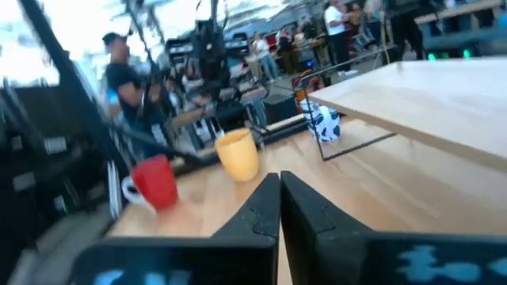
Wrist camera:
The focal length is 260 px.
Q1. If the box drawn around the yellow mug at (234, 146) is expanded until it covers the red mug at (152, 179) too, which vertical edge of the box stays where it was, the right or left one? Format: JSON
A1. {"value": "right"}

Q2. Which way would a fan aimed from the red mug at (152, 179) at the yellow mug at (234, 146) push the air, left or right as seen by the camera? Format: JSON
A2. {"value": "right"}

